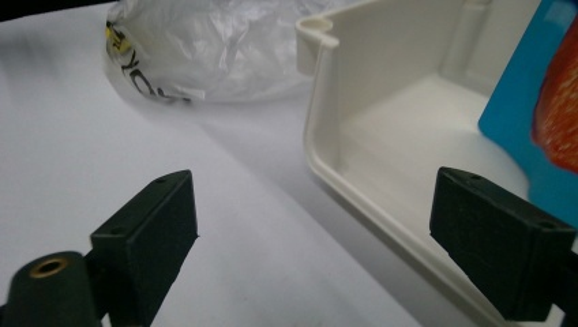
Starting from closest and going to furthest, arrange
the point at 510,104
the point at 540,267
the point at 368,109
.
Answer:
the point at 540,267
the point at 510,104
the point at 368,109

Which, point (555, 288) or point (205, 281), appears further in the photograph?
point (205, 281)

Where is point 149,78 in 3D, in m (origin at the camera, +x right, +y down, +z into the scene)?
(-0.106, -0.066, 0.226)

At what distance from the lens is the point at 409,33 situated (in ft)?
0.693

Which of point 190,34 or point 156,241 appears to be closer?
point 156,241

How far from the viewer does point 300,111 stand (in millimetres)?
236

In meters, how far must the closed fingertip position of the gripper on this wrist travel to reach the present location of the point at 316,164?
0.045

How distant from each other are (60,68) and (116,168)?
0.574ft

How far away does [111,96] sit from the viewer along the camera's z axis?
25.5 centimetres

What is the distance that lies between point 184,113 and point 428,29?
20.0cm

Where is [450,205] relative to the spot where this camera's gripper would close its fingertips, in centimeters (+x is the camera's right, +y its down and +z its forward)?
(3.8, 0.4, -2.7)

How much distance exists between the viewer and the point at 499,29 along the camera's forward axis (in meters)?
0.231

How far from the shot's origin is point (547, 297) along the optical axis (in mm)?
64

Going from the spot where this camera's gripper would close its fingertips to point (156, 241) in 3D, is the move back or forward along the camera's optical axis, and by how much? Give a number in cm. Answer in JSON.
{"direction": "back", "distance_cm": 4.3}

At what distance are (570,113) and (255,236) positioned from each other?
6.58 inches

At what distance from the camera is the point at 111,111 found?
0.786 ft

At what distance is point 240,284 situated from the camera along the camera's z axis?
0.141 meters

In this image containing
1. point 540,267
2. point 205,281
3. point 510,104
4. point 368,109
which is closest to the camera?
point 540,267

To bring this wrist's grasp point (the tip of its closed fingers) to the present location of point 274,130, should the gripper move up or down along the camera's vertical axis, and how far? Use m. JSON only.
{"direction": "up", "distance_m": 0.034}

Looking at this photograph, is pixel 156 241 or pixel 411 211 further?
pixel 411 211

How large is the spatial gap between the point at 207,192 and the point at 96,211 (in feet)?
0.212

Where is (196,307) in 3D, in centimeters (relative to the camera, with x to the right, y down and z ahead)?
(-4.1, 6.5, 13.4)

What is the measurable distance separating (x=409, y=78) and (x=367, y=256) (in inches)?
6.34

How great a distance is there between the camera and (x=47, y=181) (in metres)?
0.188

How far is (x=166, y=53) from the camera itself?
0.715ft

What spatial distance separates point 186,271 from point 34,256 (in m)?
0.081

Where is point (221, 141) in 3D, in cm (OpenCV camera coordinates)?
(-4.7, -1.7, 21.2)
